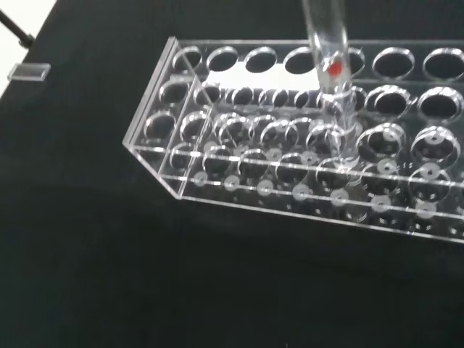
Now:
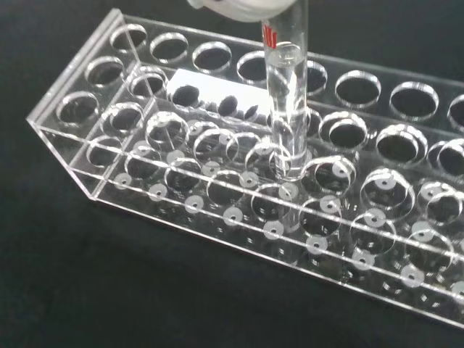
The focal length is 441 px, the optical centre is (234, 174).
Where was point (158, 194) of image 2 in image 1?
[233, 184]
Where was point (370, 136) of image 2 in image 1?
[412, 102]
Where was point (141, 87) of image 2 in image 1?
[202, 98]
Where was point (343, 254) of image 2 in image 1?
[407, 207]
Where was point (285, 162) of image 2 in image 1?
[338, 137]
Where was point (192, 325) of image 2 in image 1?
[284, 287]
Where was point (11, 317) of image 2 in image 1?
[137, 304]
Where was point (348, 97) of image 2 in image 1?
[386, 72]
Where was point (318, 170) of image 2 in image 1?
[370, 138]
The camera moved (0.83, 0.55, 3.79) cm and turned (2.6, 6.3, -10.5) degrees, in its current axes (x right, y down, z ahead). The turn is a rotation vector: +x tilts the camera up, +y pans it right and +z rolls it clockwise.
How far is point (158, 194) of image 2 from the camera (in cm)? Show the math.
In image 1: (233, 184)
Lens distortion: small
Corrected for the turn = (233, 184) rotated by (-2.6, -6.3, 10.5) degrees = (181, 199)
Shift in x = 181 - 158 = 23 px
Pixels from centre = 181 - 234 = -53 px
Depth = (focal length * move right - pixels from centre * move ahead) / shift = (441 * 0.83 - (-53) * 3.79) / 23 = (366.03 - (-200.87)) / 23 = 566.9 / 23 = 24.6 cm
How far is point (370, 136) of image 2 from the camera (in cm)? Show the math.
In image 1: (412, 102)
Lens distortion: small
Corrected for the turn = (412, 102) rotated by (-2.6, -6.3, 10.5) degrees = (365, 152)
Shift in y = 152 - 136 = 16 px
Pixels from centre = 152 - 174 = -22 px
Depth = (focal length * move down - pixels from centre * move ahead) / shift = (441 * 0.55 - (-22) * 3.79) / 16 = (242.55 - (-83.38)) / 16 = 325.93 / 16 = 20.4 cm
